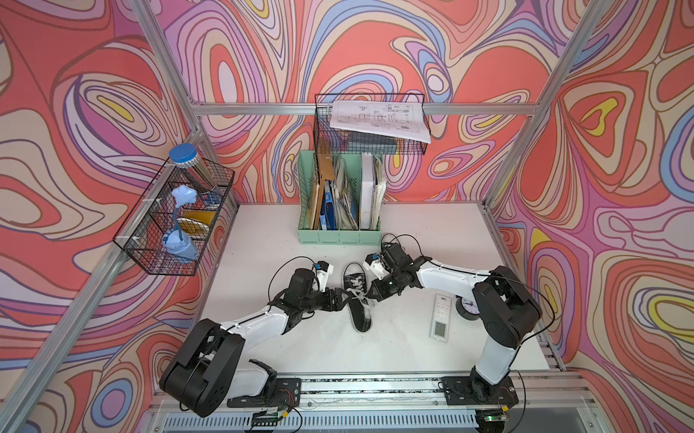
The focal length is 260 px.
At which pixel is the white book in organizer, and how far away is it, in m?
(364, 224), 1.100 m
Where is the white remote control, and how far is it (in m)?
(439, 323), 0.858 m
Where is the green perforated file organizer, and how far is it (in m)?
(305, 236), 1.040 m
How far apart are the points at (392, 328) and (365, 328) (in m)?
0.102
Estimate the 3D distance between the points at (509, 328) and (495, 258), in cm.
64.6
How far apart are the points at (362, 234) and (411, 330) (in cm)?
38.2
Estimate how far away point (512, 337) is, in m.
0.471
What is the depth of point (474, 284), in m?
0.524
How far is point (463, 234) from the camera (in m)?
1.117
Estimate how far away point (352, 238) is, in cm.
104.7
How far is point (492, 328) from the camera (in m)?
0.503
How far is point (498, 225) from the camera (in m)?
1.204
